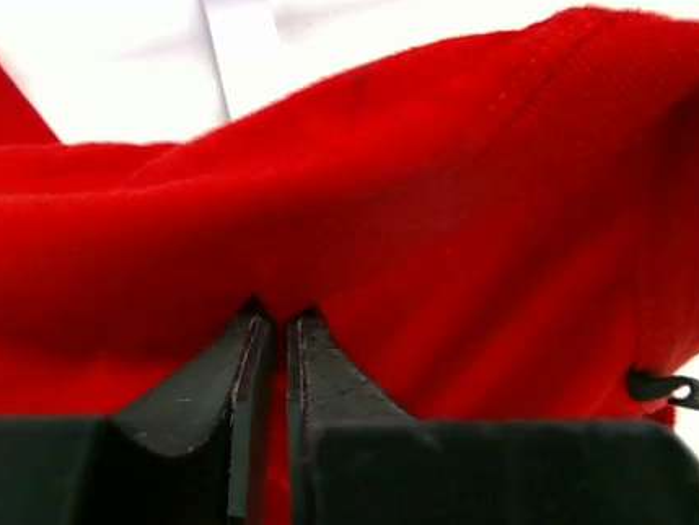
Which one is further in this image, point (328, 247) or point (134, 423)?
point (328, 247)

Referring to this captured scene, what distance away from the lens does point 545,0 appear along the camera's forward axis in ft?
0.990

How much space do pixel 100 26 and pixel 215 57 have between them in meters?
0.064

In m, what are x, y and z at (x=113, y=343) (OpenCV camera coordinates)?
(-0.051, 0.018, 0.136)

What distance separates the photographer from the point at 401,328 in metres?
0.133

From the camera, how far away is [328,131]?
0.117 m

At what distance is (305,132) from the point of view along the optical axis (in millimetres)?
118

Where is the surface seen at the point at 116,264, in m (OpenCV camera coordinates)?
(-0.045, 0.000, 0.120)

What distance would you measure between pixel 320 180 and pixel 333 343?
0.094 feet

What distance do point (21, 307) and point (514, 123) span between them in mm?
102

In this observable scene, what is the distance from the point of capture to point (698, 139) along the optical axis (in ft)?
0.339

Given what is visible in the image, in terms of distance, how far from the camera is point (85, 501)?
0.117ft

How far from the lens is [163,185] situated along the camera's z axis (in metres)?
0.116

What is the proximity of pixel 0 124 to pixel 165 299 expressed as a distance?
0.698ft

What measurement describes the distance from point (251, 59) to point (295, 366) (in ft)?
0.667

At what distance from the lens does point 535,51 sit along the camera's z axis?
0.101 m

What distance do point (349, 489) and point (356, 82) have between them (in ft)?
0.310

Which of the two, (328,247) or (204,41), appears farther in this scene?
(204,41)

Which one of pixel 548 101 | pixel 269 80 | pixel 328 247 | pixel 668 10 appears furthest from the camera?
pixel 668 10

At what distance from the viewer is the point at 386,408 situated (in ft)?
0.276

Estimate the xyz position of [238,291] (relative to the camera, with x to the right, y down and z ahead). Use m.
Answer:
(-0.022, 0.006, 0.128)

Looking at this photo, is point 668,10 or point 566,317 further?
point 668,10

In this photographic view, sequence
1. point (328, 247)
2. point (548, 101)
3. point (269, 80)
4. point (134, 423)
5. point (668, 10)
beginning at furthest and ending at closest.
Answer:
point (668, 10)
point (269, 80)
point (328, 247)
point (548, 101)
point (134, 423)
